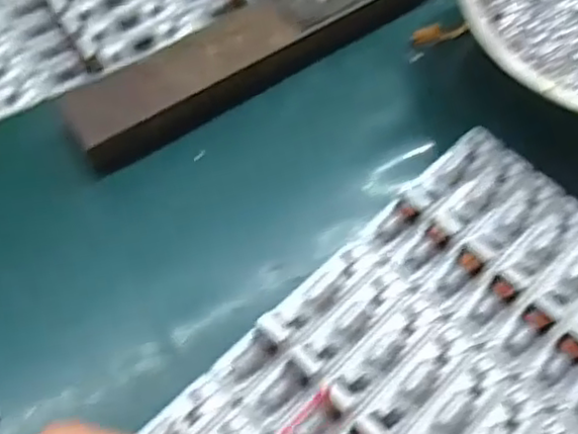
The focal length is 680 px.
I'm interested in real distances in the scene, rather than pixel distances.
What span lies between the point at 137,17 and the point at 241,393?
0.178 meters

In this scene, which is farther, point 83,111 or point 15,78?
point 15,78

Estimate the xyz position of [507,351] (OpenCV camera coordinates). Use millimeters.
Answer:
(77, 47, 242)

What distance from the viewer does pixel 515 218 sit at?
26.9 cm

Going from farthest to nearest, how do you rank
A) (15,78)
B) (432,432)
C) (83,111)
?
(15,78) → (83,111) → (432,432)

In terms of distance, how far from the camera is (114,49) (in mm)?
298

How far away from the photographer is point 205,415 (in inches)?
8.95

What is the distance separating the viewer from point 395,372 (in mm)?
236

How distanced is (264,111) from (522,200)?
112 millimetres

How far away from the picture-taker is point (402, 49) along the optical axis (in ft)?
1.032

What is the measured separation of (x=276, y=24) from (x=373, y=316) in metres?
0.132

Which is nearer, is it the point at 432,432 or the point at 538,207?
the point at 432,432

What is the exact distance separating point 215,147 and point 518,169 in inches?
4.93

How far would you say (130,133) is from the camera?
0.263 m

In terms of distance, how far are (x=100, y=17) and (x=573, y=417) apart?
251 mm

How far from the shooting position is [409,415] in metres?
0.230

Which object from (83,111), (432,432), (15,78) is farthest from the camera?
(15,78)

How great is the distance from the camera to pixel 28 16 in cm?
30.7

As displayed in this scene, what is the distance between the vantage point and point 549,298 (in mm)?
243

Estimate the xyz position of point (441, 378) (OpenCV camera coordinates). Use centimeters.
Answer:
(5.2, 5.6, 23.7)

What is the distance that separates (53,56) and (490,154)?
19.5 centimetres

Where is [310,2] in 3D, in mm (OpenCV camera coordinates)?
(10, -95, 300)
